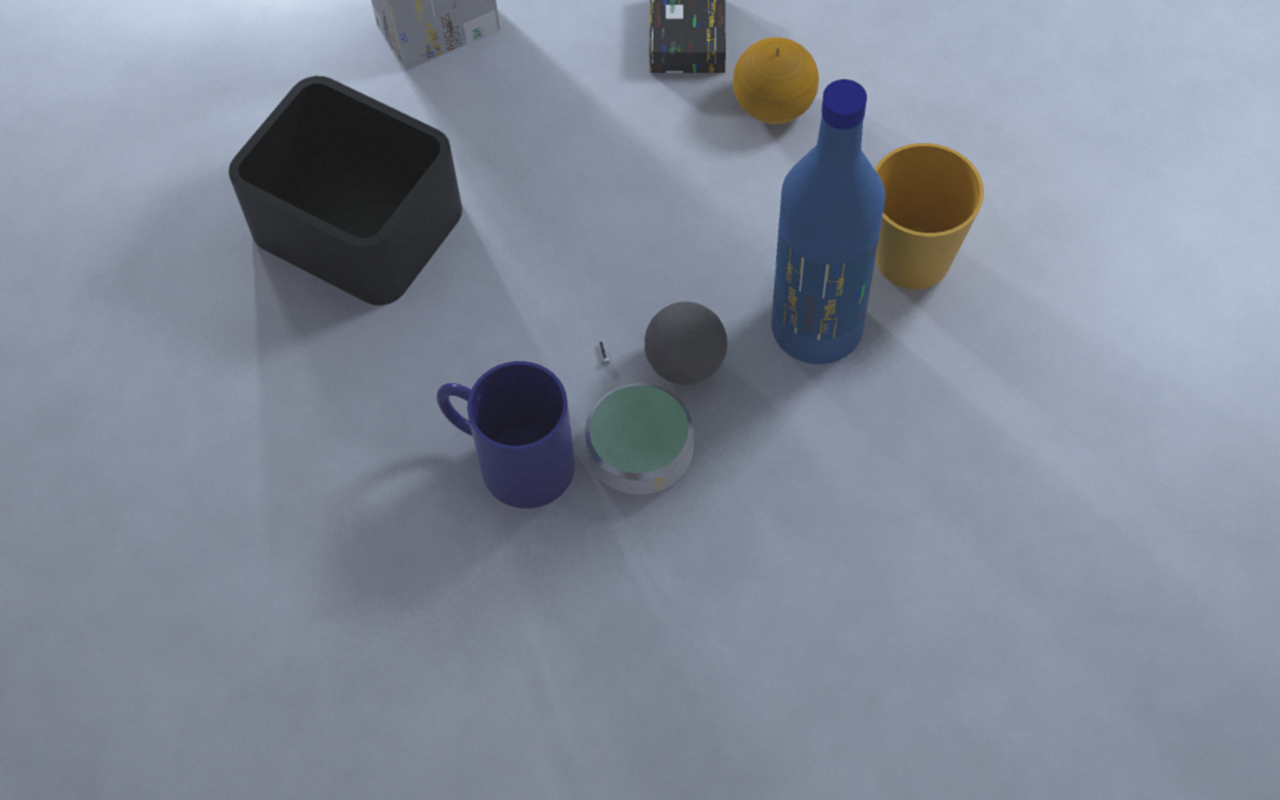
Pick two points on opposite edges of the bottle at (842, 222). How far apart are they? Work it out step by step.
Physical size ≈ 7.4 cm
Opposite edges: (779, 217), (880, 225)
Size in the image = √((880 - 779)² + (225 - 217)²) = 101 px
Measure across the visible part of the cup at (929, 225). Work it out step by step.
Physical size ≈ 11.7 cm
Opposite edges: (929, 143), (930, 286)
Size in the image = √((930 - 929)² + (286 - 143)²) = 143 px
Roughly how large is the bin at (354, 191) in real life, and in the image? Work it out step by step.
Physical size ≈ 17.9 cm
Opposite edges: (250, 138), (445, 238)
Size in the image = √((445 - 250)² + (238 - 138)²) = 219 px
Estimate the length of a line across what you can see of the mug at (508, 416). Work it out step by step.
Physical size ≈ 11.8 cm
Opposite edges: (491, 368), (540, 506)
Size in the image = √((540 - 491)² + (506 - 368)²) = 146 px
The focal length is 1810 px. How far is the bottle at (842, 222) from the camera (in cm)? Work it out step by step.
Distance = focal length · physical size / size in the image = 1810 · 7.4 / 101 = 132.6 cm
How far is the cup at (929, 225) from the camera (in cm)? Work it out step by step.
Distance = focal length · physical size / size in the image = 1810 · 11.7 / 143 = 148.1 cm
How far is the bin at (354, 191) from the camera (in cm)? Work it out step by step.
Distance = focal length · physical size / size in the image = 1810 · 17.9 / 219 = 147.9 cm
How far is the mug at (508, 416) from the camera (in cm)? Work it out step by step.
Distance = focal length · physical size / size in the image = 1810 · 11.8 / 146 = 146.3 cm
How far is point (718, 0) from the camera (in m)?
1.618
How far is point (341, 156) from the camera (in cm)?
157.8
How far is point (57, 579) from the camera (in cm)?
139.7
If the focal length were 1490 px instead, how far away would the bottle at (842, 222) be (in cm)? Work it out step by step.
Distance = focal length · physical size / size in the image = 1490 · 7.4 / 101 = 109.2 cm
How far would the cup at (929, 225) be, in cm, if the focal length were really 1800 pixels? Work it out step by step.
Distance = focal length · physical size / size in the image = 1800 · 11.7 / 143 = 147.3 cm
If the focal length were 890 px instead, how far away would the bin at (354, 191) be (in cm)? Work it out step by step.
Distance = focal length · physical size / size in the image = 890 · 17.9 / 219 = 72.7 cm
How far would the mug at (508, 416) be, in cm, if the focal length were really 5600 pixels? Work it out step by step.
Distance = focal length · physical size / size in the image = 5600 · 11.8 / 146 = 452.6 cm
